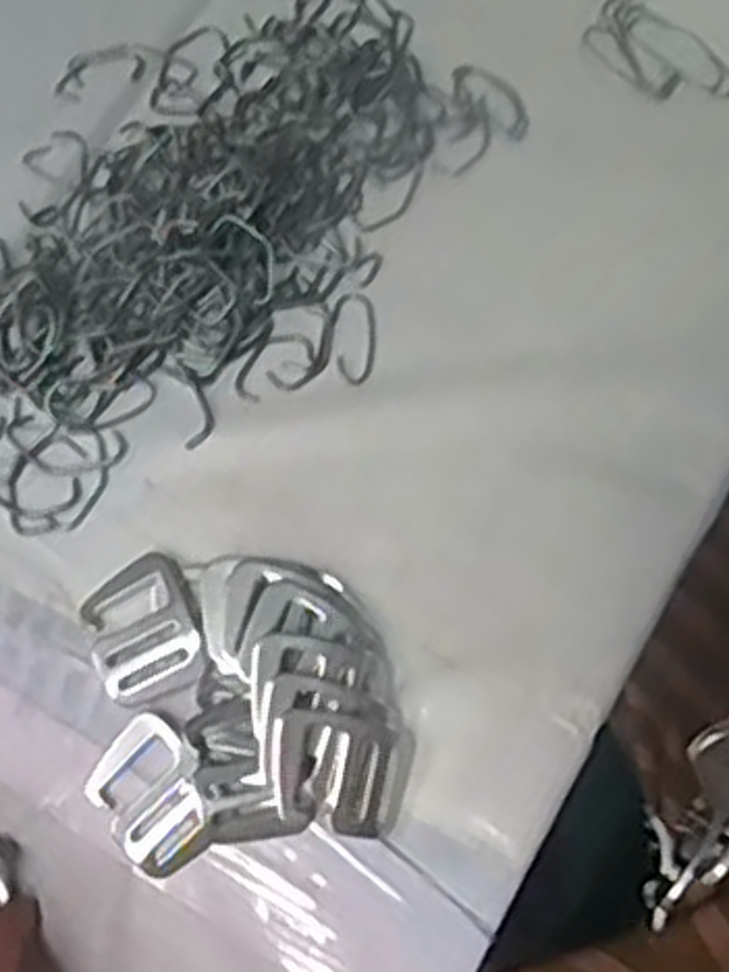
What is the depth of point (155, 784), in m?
0.384
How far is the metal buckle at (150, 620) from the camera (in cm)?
40.7
